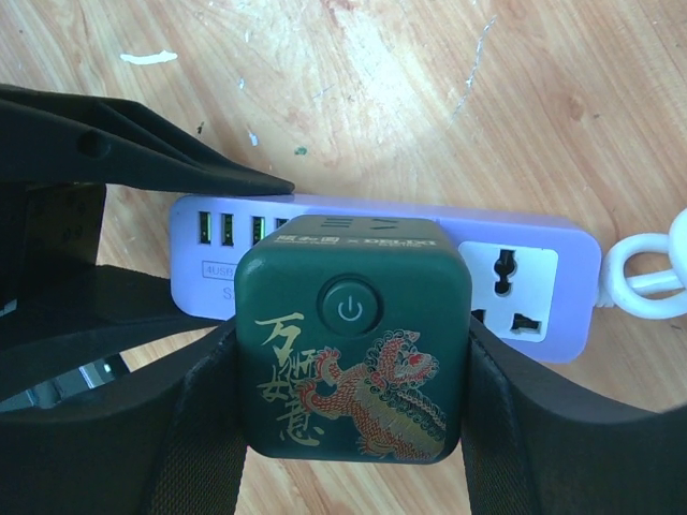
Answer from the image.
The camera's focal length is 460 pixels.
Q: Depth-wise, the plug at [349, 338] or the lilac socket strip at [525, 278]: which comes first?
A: The plug.
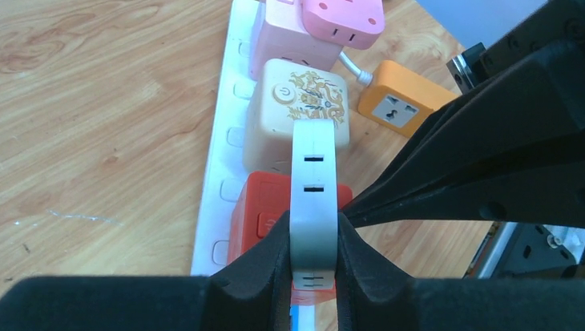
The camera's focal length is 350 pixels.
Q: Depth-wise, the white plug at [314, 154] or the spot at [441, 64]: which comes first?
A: The white plug at [314, 154].
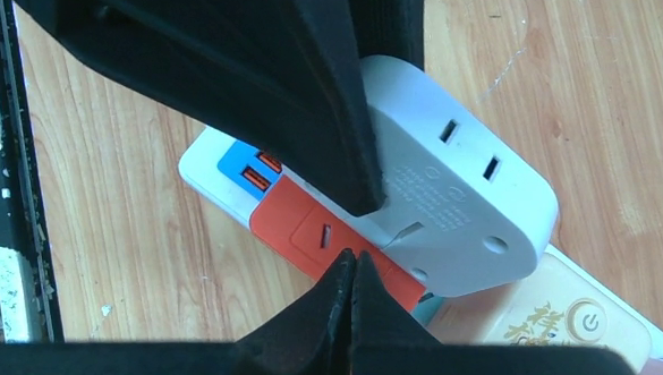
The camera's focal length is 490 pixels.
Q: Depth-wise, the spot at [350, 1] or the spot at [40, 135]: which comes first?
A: The spot at [350, 1].
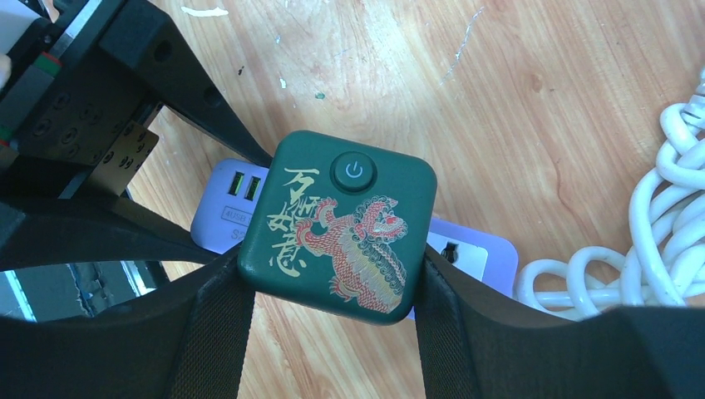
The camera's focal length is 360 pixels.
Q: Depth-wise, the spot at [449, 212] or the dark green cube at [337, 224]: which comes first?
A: The dark green cube at [337, 224].
